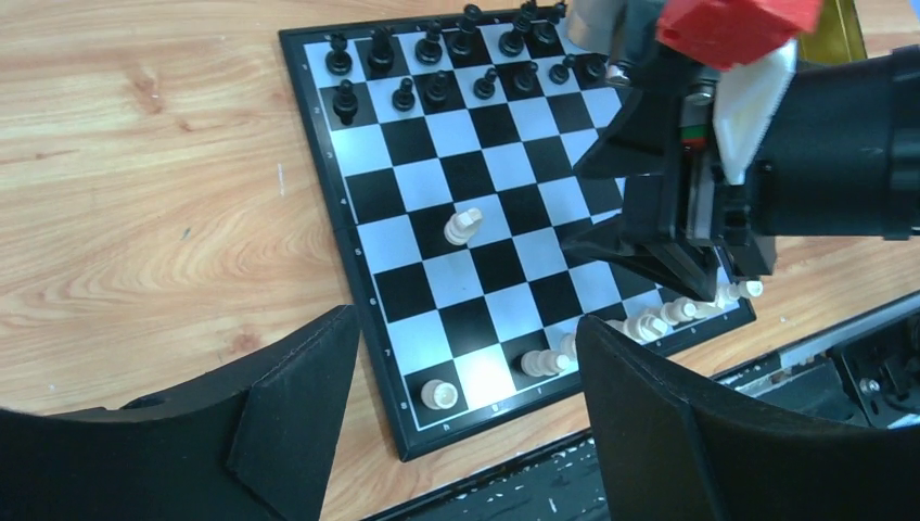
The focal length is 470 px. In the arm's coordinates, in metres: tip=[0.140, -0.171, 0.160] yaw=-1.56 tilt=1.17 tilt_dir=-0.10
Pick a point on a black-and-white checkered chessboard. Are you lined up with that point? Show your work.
Black-and-white checkered chessboard: at (468, 304)
Where the gripper would land if lowered straight down: (406, 358)
Offset right in the image ≈ 0.036 m
Offset up in the image ≈ 0.036 m
Image right, in the arm's axes = (cos(yaw), sin(yaw)) = (cos(-1.56), sin(-1.56)) = (0.011, -1.000)
Image up, in the arm's axes = (-sin(yaw), cos(yaw)) = (1.000, 0.011)
Move = offset right · image right + offset up · image up = 0.036 · (0.011, -1.000) + 0.036 · (1.000, 0.011) = (0.036, -0.036) m
Goal = tip + move = (0.140, -0.171) + (0.036, -0.036) = (0.176, -0.207) m
Distance to move = √(0.036² + (-0.036)²) = 0.051 m
Lined up (within 0.02 m)? 0.051 ≥ 0.02, so no
